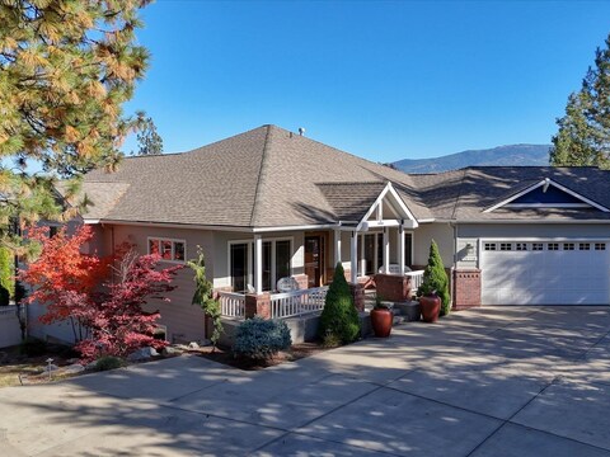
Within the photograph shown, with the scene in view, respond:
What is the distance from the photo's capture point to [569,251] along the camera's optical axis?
1871cm

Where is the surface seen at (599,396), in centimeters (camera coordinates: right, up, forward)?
(536, -307, 937)

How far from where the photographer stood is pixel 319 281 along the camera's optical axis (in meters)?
18.8

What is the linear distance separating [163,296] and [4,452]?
8.74 meters

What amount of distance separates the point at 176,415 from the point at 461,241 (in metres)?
13.3

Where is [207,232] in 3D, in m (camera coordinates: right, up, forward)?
(-2.77, -0.13, 15.10)

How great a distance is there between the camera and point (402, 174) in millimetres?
26439

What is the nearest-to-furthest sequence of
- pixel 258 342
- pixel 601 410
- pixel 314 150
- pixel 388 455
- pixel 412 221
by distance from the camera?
1. pixel 388 455
2. pixel 601 410
3. pixel 258 342
4. pixel 412 221
5. pixel 314 150

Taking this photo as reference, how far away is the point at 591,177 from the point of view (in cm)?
2252

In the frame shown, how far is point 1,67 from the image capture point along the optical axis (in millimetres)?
9527

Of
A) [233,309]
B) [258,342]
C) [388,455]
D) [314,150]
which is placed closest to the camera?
[388,455]

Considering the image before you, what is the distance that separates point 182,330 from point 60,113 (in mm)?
7641

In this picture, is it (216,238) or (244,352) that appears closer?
(244,352)

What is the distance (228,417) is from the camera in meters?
8.63

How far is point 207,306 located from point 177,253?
355 centimetres

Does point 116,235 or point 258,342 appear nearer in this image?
point 258,342

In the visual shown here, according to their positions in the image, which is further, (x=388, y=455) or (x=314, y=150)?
(x=314, y=150)

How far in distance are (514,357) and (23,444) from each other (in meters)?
9.95

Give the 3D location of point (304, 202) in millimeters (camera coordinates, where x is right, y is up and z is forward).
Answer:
(-13, 824, 16588)

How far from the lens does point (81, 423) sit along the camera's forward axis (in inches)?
332

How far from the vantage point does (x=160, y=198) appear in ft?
59.0

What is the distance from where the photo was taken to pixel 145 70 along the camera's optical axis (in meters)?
11.9

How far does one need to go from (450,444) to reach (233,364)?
19.0 ft
